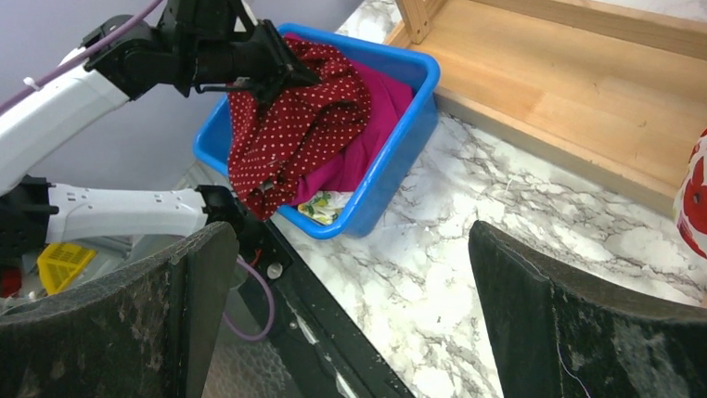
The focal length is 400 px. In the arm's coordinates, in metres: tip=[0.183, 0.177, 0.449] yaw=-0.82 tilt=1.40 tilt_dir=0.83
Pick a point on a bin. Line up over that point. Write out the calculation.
Bin: pixel (405, 138)
Going straight down, the gripper lands at: (506, 348)
Error right in the image ~ -0.083 m
Error up in the image ~ 0.279 m
Image right, in the arm's axes = (cos(yaw), sin(yaw)) = (cos(-0.82), sin(-0.82)) = (0.682, -0.731)
Image up, in the arm's axes = (-sin(yaw), cos(yaw)) = (0.731, 0.682)
Move = error right * image right + error up * image up = -0.083 * (0.682, -0.731) + 0.279 * (0.731, 0.682) = (0.147, 0.251) m
Goal = tip + move = (0.183, 0.177) + (0.147, 0.251) = (0.330, 0.428) m
Distance to move = sqrt(0.147**2 + 0.251**2) = 0.291 m
Lined up before moving (within 0.02 m)? 0.291 >= 0.02, so no
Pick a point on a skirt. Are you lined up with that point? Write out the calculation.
Skirt: pixel (295, 130)
Going straight down, the gripper lands at: (506, 348)
Error right in the image ~ -0.215 m
Error up in the image ~ 0.276 m
Image right, in the arm's axes = (cos(yaw), sin(yaw)) = (cos(-0.82), sin(-0.82)) = (0.682, -0.731)
Image up, in the arm's axes = (-sin(yaw), cos(yaw)) = (0.731, 0.682)
Move = error right * image right + error up * image up = -0.215 * (0.682, -0.731) + 0.276 * (0.731, 0.682) = (0.055, 0.345) m
Goal = tip + move = (0.183, 0.177) + (0.055, 0.345) = (0.238, 0.522) m
Distance to move = sqrt(0.055**2 + 0.345**2) = 0.349 m
Lined up (within 0.02 m)? 0.349 >= 0.02, so no
